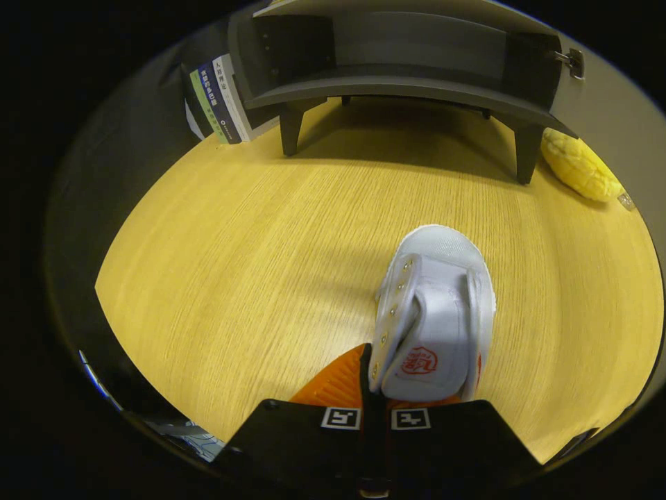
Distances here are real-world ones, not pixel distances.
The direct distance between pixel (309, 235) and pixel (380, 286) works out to 9.1 centimetres.
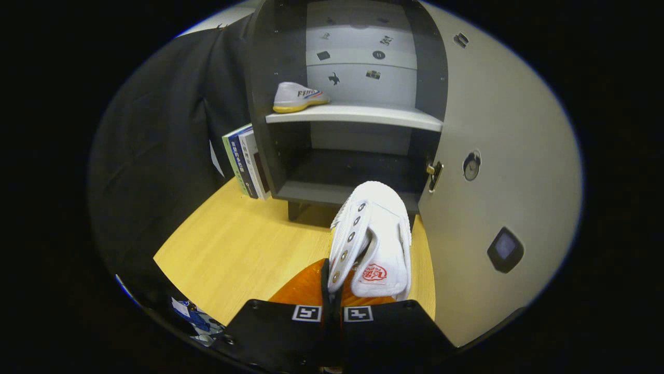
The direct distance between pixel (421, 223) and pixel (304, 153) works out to 43.9 centimetres.
